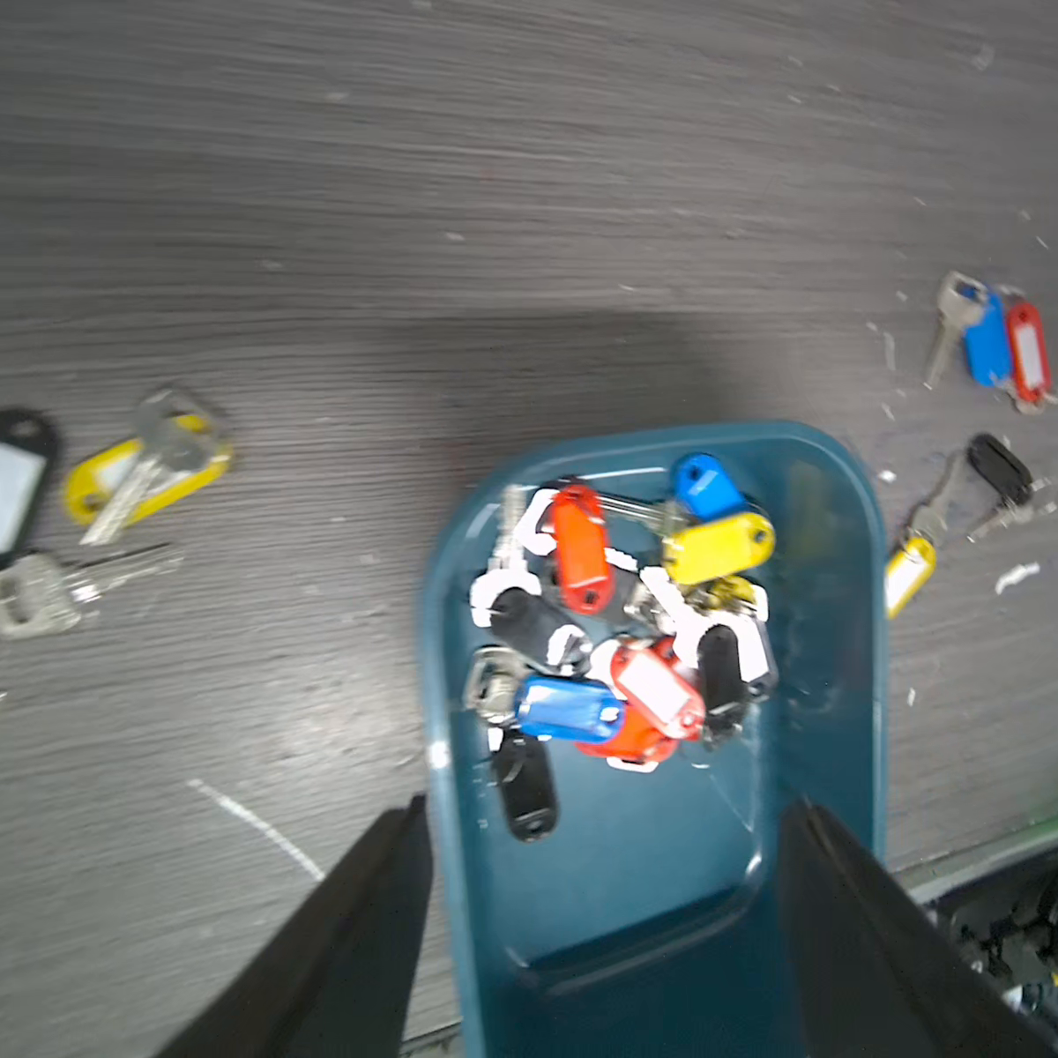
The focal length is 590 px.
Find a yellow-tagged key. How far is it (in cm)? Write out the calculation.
Location: (716, 548)
Endpoints: (663, 564), (773, 533)
Apparent span = sqrt((773 - 663)**2 + (564 - 533)**2) = 114 px
Physical span ~ 5.0 cm
Distance = focal length * physical span / apparent span = 590 * 5.0 / 114 = 25.9 cm
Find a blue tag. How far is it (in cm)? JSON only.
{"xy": [575, 711], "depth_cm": 23.8}
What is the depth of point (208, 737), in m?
0.210
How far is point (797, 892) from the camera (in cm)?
9.0
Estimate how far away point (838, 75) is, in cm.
25.8
